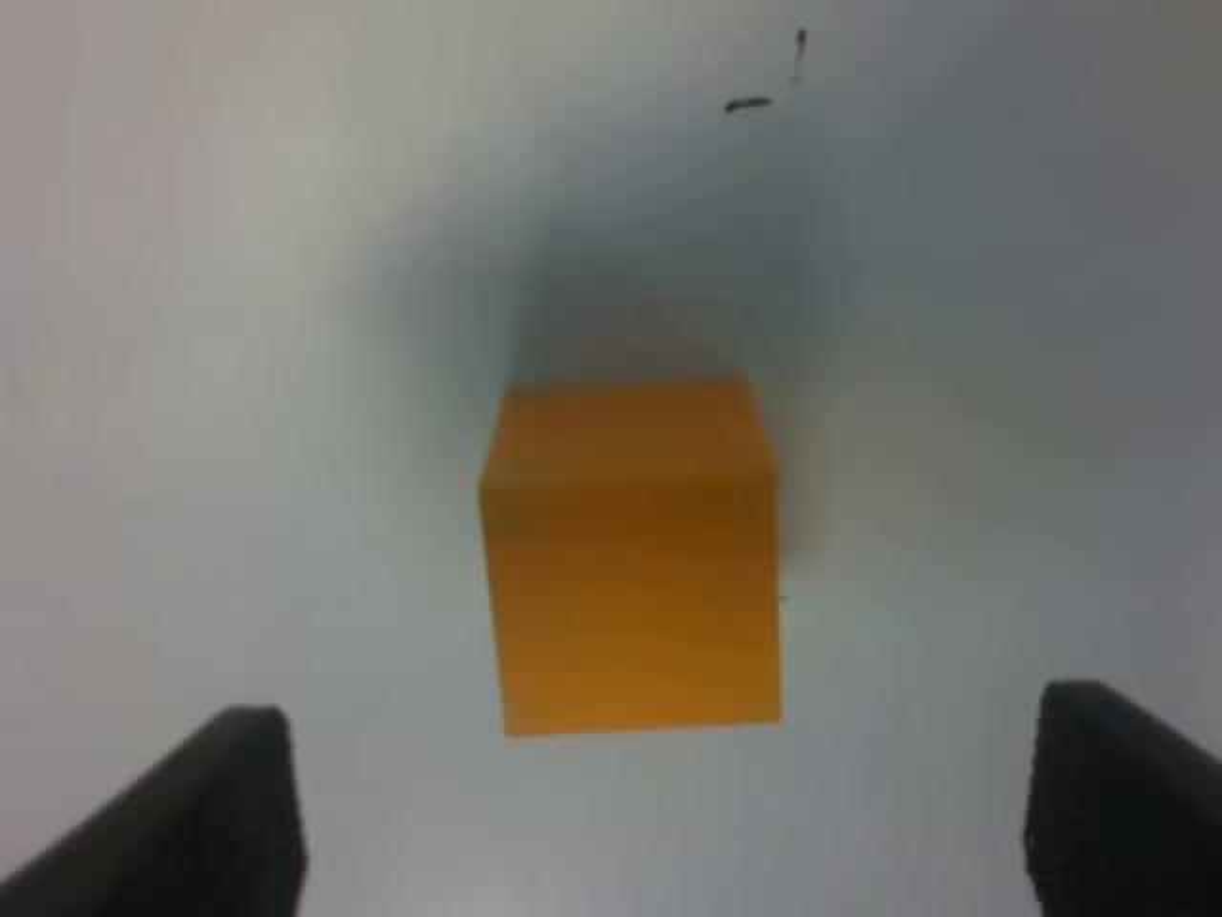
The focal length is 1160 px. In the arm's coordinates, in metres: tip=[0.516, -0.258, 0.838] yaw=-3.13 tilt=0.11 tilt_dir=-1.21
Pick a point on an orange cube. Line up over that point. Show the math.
Orange cube: pixel (625, 497)
Spot straight below the gripper: (635, 589)
Offset right in the image ≈ -0.002 m
Offset up in the image ≈ 0.014 m
Image right, in the arm's axes = (cos(yaw), sin(yaw)) = (cos(-3.13), sin(-3.13)) = (-1.000, -0.012)
Image up, in the arm's axes = (-sin(yaw), cos(yaw)) = (0.012, -1.000)
Move = offset right × image right + offset up × image up = -0.002 × (-1.000, -0.012) + 0.014 × (0.012, -1.000) = (0.002, -0.014) m
Goal = tip + move = (0.516, -0.258) + (0.002, -0.014) = (0.518, -0.272) m
Distance to move = √(0.002² + (-0.014)²) = 0.014 m
Already lined up (within 0.02 m)? 0.014 < 0.02, so yes
